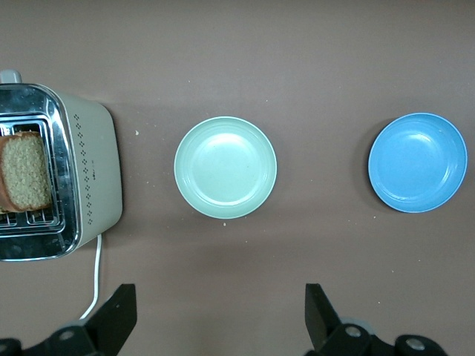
<question>After a forward step of 20 inches, would the gripper's fingertips sit beyond the slice @ [25, 190]?
a) No
b) Yes</question>
<answer>b) Yes</answer>
<question>Assuming the toaster @ [75, 126] stays put, should the slice @ [25, 190] be carried down or up in the picture to reach it?
a) down
b) up</question>
<answer>b) up</answer>
<question>Which side should the gripper move toward to increase its distance from the toaster @ [75, 126]?
a) right
b) left</question>
<answer>a) right</answer>
<question>Determine whether the slice @ [25, 190] must move left or right to become horizontally centred in the image.
a) left
b) right</question>
<answer>b) right</answer>
